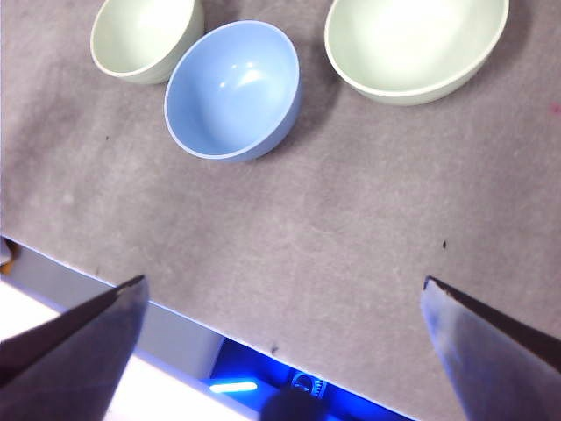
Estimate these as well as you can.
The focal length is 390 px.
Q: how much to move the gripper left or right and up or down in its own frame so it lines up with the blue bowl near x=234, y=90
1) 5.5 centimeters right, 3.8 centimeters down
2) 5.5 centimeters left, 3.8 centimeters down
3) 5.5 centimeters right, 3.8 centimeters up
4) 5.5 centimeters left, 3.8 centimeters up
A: 4
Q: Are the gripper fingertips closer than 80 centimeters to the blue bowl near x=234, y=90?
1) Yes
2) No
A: 1
